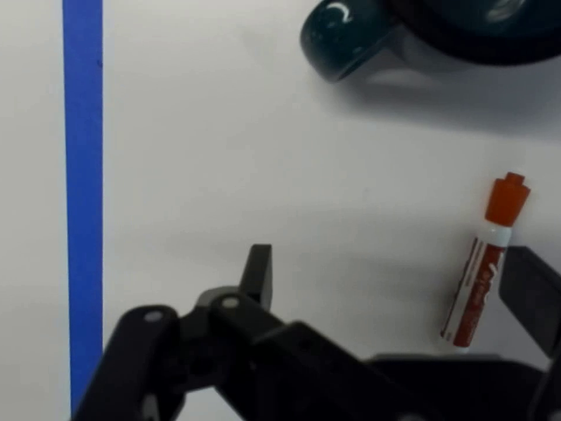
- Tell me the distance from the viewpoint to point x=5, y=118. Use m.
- Approx. 0.272 m.
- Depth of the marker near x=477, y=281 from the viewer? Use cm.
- Approx. 24.3 cm.
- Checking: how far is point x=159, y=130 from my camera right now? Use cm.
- Approx. 25.9 cm.
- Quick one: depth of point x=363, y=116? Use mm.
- Approx. 239 mm.
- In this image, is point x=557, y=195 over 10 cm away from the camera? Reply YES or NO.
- YES.
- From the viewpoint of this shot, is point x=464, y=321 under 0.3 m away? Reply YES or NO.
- YES.
